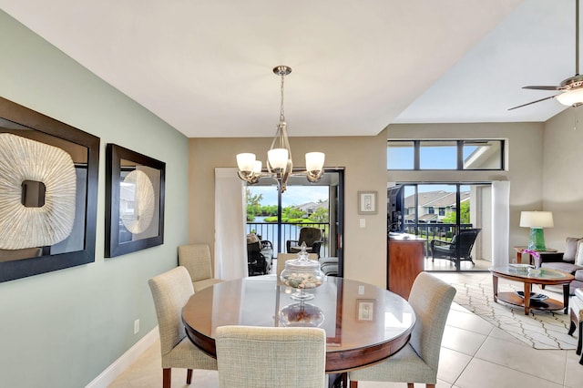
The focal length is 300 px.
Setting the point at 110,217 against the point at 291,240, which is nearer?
the point at 110,217

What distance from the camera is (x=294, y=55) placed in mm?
1906

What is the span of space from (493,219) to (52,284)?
21.8ft

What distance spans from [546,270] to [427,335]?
11.3ft

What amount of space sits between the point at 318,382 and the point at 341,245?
3.09 m

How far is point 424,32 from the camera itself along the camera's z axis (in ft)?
5.37

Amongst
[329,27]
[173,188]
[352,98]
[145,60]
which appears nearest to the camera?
[329,27]

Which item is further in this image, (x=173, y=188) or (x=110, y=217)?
(x=173, y=188)

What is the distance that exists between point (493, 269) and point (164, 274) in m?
4.24

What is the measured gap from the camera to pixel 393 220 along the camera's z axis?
4645mm

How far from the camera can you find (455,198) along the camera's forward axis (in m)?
6.12

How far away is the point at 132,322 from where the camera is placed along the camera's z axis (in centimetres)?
267

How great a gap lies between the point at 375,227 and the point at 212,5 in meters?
3.36

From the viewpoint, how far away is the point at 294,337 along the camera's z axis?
1050 millimetres

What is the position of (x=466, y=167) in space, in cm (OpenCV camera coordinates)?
(357, -55, 602)

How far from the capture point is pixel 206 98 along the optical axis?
8.81ft

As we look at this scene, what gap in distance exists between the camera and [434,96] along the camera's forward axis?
16.0 ft

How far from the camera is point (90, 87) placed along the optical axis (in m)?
2.14

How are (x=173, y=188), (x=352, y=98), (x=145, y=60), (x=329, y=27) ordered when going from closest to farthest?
(x=329, y=27) < (x=145, y=60) < (x=352, y=98) < (x=173, y=188)

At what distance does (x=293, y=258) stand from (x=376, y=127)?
1.90 meters

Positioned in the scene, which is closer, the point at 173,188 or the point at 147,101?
the point at 147,101

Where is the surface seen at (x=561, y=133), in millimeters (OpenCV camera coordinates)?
(5035, -1129, 5516)

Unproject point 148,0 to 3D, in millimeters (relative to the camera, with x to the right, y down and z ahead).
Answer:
(-675, -916, 1400)
